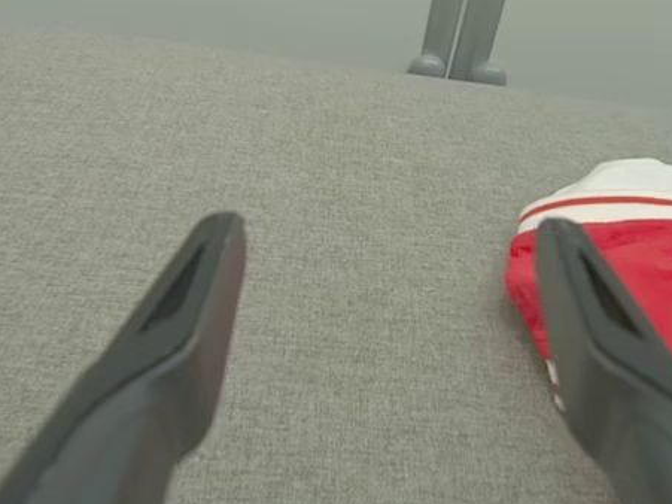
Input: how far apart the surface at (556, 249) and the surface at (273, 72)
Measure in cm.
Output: 35.0 cm.
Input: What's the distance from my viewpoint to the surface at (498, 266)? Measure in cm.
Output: 29.5 cm.
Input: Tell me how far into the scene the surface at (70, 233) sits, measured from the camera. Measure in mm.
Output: 282 mm.
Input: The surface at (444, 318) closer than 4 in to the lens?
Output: No.
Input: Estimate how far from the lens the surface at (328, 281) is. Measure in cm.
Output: 27.7 cm.
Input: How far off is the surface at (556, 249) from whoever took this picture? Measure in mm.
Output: 96 mm.
